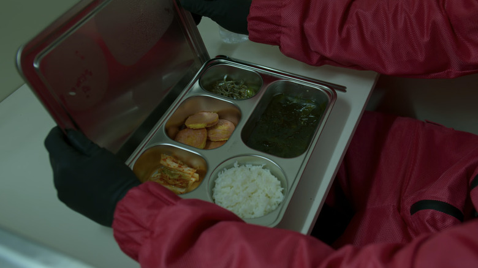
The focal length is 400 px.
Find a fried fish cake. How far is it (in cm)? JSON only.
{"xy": [201, 120], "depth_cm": 63.0}
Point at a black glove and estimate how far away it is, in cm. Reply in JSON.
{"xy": [87, 175], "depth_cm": 47.5}
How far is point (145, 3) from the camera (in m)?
0.57
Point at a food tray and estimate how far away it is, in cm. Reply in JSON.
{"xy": [240, 134], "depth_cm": 58.1}
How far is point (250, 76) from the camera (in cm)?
66.8
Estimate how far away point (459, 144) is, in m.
0.63
